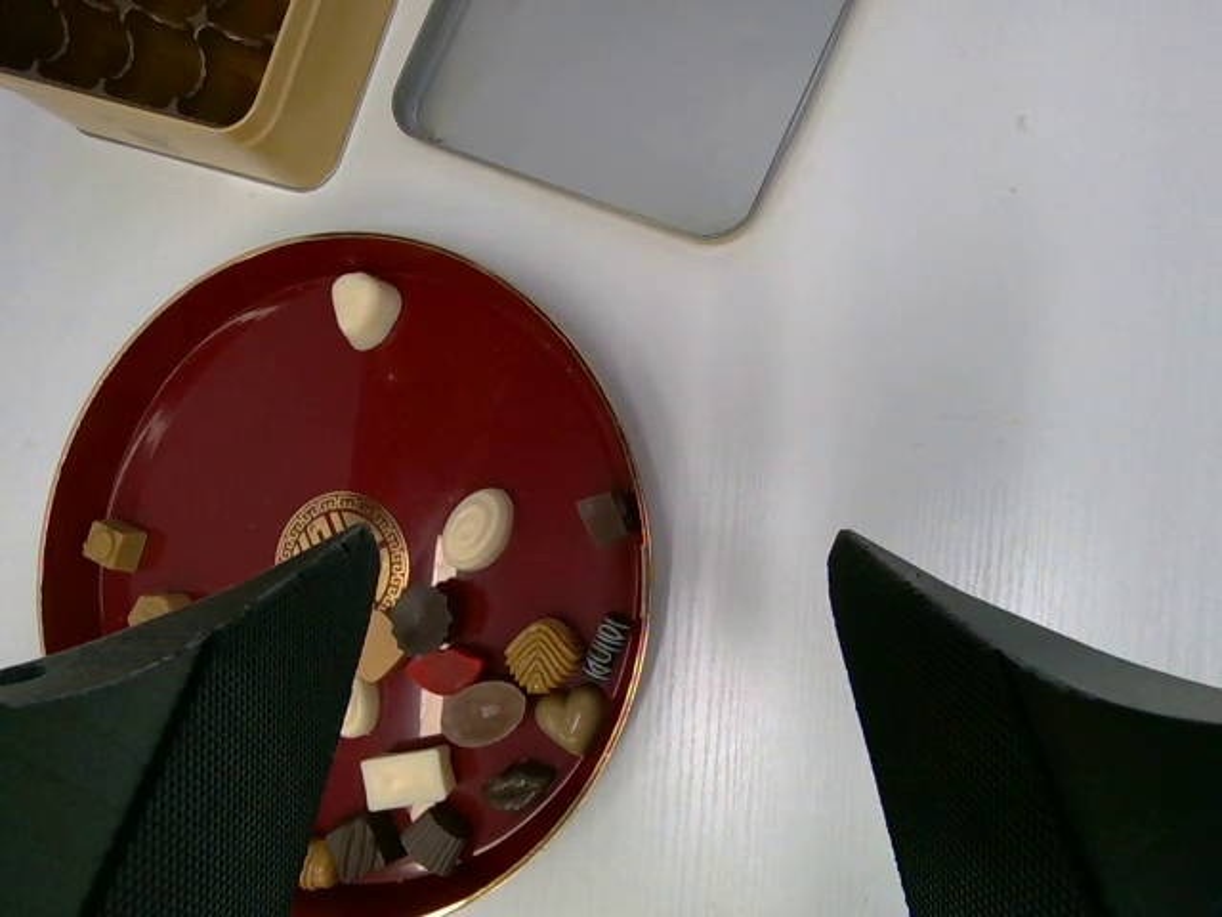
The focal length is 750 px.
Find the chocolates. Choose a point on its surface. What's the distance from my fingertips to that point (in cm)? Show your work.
Where the fingertips would meet: pixel (599, 548), depth: about 14.9 cm
Chocolates: pixel (476, 713), depth: about 30.4 cm
Forward = object depth - fingertip depth = 30.4 - 14.9 = 15.5 cm
Right of the fingertips: about -5.3 cm
Down from the fingertips: about 8.6 cm
Straight-line distance = sqrt(forward^2 + right^2 + down^2) = sqrt(15.5^2 + (-5.3)^2 + 8.6^2) = 18.5 cm
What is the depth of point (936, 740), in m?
0.101
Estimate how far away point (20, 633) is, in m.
0.389
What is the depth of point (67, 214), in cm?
40.9
